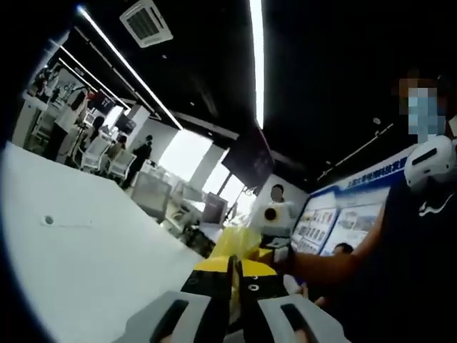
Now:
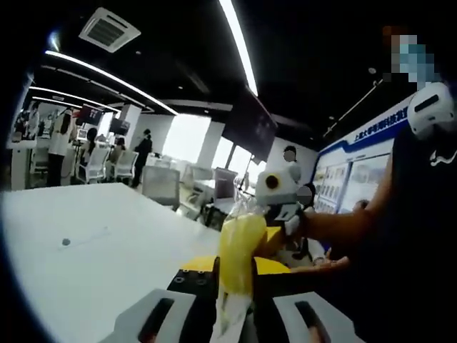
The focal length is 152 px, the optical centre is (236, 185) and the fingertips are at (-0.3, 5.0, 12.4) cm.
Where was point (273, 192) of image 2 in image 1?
[269, 224]
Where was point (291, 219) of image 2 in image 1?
[282, 248]
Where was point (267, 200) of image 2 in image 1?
[262, 230]
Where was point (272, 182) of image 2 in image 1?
[270, 214]
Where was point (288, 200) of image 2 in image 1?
[282, 233]
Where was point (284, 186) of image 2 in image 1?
[281, 219]
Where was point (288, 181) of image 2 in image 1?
[285, 216]
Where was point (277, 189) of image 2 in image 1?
[274, 221]
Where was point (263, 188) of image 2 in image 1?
[260, 218]
